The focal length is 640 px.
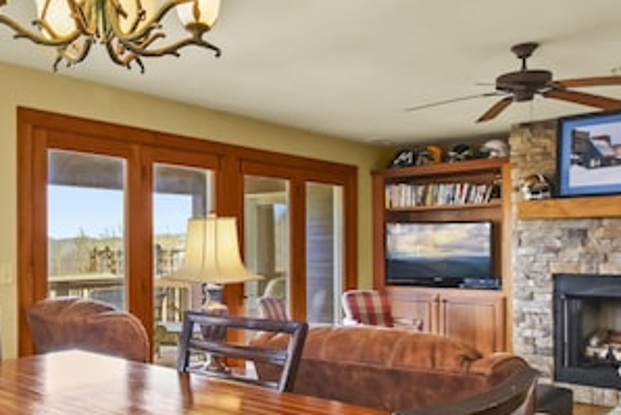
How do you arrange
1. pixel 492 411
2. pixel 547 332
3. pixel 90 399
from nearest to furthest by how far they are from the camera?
pixel 492 411, pixel 90 399, pixel 547 332

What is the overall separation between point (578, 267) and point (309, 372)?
4.35 metres

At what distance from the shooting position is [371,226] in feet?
23.4

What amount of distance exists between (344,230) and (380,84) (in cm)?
236

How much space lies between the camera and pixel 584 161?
19.7ft

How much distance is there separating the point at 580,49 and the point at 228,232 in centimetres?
226

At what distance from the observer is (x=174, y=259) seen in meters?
4.71

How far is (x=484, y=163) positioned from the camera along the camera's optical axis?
666 centimetres

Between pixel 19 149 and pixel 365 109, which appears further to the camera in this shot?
pixel 365 109

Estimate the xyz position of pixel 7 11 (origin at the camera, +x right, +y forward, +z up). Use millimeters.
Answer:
(-1450, 2913, 943)

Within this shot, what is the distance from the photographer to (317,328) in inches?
92.8

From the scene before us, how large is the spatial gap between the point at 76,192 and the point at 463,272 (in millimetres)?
4178

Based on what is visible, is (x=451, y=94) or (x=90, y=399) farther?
(x=451, y=94)

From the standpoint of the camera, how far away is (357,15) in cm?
331

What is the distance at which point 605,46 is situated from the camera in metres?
4.07

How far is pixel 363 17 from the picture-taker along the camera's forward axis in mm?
3350

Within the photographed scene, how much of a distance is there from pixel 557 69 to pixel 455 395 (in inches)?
120

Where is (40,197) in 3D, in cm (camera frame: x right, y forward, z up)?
(-168, 373, 7)

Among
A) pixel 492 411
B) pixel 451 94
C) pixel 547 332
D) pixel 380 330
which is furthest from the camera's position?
pixel 547 332

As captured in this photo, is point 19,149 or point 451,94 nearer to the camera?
point 19,149

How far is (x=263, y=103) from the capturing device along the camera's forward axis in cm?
506

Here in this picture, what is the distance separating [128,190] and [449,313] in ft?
12.2

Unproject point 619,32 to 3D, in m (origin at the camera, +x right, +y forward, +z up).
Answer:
(1.54, 3.83, 0.88)
